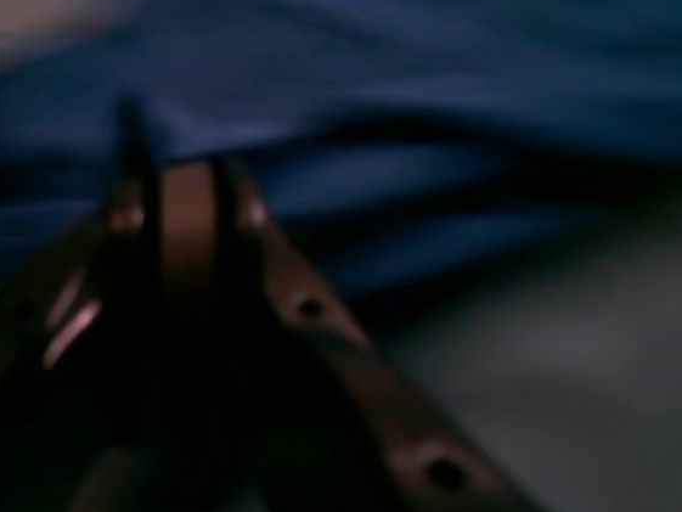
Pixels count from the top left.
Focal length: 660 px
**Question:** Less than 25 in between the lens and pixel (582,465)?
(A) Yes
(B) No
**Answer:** A

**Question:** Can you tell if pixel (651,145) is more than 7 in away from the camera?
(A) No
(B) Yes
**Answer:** B

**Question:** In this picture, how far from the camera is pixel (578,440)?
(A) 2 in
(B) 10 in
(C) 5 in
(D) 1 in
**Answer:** B

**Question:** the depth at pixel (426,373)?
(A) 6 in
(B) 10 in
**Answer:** B

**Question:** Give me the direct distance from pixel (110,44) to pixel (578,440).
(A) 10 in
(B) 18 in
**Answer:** A

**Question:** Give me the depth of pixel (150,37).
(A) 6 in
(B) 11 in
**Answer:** B

